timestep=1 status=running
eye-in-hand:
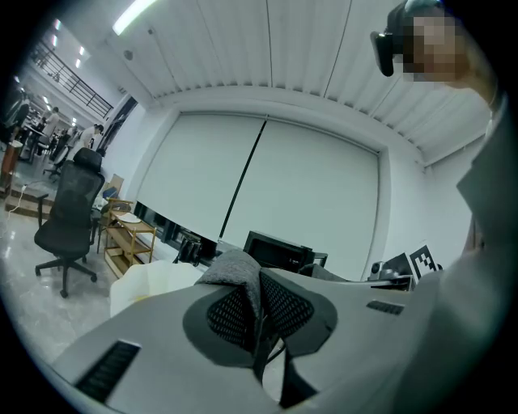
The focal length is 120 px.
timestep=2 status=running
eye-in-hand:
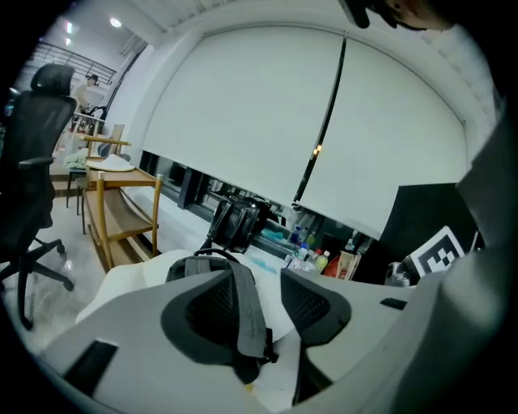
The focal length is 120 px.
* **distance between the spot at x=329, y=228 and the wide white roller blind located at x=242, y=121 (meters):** 1.12
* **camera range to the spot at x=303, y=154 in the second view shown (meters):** 0.63
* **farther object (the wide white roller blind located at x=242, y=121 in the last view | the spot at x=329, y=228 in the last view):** spot at x=329, y=228 in the last view
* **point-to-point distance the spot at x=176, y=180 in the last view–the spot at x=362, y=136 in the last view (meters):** 1.88
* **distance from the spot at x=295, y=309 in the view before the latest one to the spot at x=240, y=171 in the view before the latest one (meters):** 1.46
